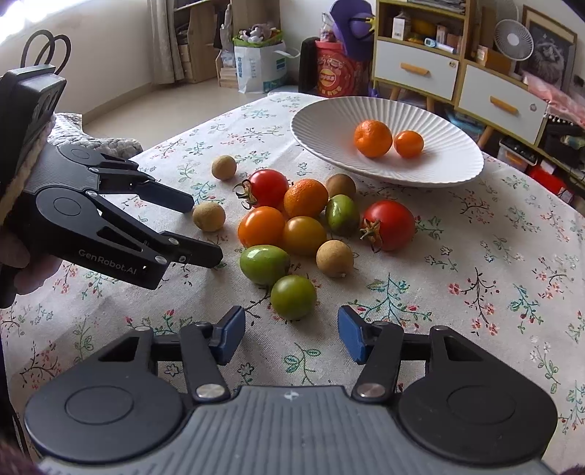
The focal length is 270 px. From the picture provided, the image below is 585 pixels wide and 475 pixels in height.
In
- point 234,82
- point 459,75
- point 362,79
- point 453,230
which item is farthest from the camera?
point 234,82

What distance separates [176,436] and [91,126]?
2.199m

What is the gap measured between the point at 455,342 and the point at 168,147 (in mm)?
385

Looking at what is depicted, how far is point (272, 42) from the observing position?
47.43 inches

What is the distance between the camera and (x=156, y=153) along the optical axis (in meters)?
0.326

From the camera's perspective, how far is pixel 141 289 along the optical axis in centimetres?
18.0

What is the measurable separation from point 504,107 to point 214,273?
44.09 inches

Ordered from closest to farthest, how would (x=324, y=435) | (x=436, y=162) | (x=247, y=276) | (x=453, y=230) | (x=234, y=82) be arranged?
(x=324, y=435) → (x=247, y=276) → (x=453, y=230) → (x=436, y=162) → (x=234, y=82)

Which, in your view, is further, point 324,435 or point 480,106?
point 480,106

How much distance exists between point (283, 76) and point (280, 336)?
1661 millimetres

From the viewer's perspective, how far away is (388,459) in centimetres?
3.5

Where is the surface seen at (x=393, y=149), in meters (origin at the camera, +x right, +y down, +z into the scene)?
(0.120, -0.115, 0.286)

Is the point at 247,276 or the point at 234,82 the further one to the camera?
the point at 234,82

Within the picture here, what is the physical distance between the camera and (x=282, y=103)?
0.414m

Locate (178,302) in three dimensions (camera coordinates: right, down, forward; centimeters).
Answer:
(-7.7, 3.7, 17.4)

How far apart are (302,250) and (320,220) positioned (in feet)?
0.137

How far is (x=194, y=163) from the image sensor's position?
298mm

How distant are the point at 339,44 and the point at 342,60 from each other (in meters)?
0.082

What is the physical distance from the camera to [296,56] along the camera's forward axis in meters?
1.237

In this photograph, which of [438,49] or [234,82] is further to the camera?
[234,82]

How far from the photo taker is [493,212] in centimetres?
22.5

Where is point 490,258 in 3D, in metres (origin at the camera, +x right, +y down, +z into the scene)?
(0.170, 0.008, 0.186)

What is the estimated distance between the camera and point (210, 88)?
158.5cm
